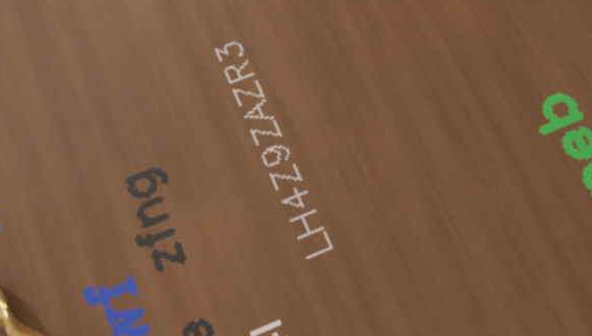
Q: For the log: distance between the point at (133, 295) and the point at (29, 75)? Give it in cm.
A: The segment joining the point at (133, 295) and the point at (29, 75) has a length of 7.2 cm.
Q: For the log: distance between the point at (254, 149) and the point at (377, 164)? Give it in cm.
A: The segment joining the point at (254, 149) and the point at (377, 164) has a length of 3.4 cm.
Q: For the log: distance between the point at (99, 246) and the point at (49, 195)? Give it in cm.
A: The segment joining the point at (99, 246) and the point at (49, 195) has a length of 2.0 cm.
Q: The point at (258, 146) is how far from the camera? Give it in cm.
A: From the viewpoint of this photo, the point at (258, 146) is 16.4 cm away.
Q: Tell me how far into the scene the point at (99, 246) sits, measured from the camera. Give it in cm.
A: The point at (99, 246) has a depth from the camera of 15.3 cm.
